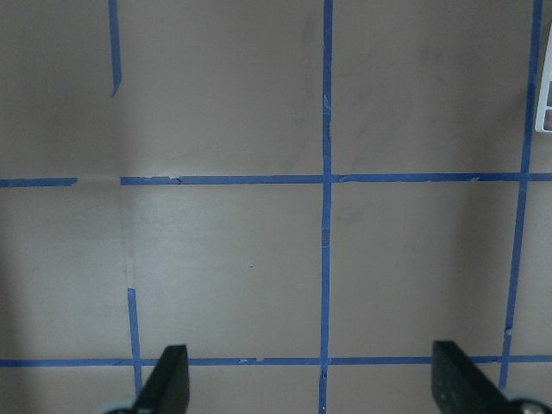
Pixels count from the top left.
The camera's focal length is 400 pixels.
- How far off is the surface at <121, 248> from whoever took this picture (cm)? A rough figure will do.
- I'd estimate 50 cm.
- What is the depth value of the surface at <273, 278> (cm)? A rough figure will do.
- 51 cm from the camera.
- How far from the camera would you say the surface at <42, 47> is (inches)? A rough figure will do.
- 18 in, roughly.
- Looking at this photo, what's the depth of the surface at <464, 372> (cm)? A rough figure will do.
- The camera is 12 cm from the surface at <464, 372>.
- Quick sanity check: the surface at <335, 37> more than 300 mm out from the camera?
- yes
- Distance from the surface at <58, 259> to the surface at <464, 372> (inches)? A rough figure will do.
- roughly 20 in
